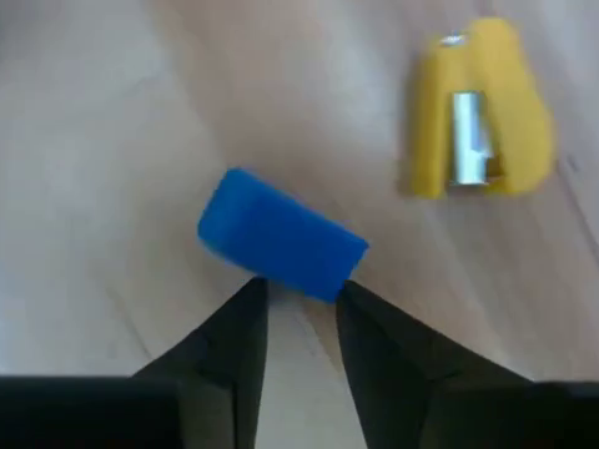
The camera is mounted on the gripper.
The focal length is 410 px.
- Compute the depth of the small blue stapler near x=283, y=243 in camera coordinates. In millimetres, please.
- 91 millimetres.
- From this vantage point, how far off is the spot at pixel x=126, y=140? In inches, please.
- 4.0 inches.
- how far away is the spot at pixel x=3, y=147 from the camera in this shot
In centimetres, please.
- 10.0 centimetres.
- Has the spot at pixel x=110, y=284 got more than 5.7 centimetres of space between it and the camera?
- Yes.
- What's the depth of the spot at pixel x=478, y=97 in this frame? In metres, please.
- 0.097 metres.
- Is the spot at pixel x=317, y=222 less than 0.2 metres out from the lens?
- Yes.
